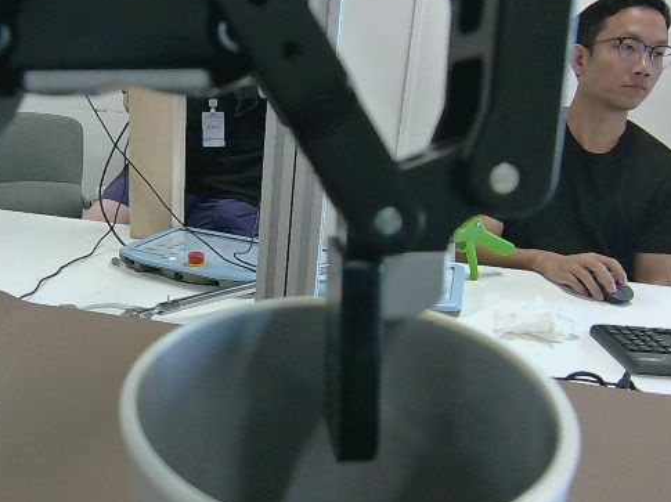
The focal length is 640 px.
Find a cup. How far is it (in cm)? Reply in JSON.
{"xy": [245, 494], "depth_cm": 15.5}
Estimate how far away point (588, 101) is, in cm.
142.4
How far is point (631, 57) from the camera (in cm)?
133.4
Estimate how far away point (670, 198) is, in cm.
139.7
